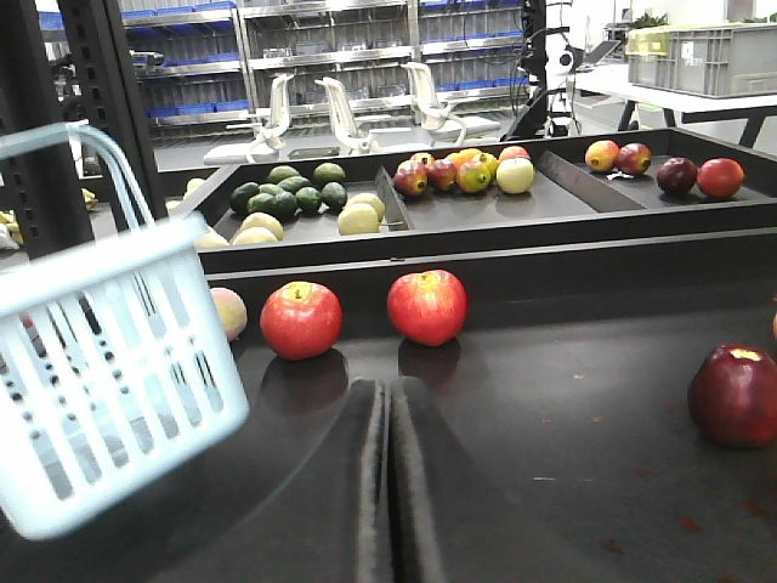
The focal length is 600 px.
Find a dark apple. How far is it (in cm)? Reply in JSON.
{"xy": [732, 391], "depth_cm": 49.3}
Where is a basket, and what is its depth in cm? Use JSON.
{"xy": [119, 377], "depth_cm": 40.9}
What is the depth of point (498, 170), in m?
1.349
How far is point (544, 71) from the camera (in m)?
2.262
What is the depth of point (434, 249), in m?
0.924
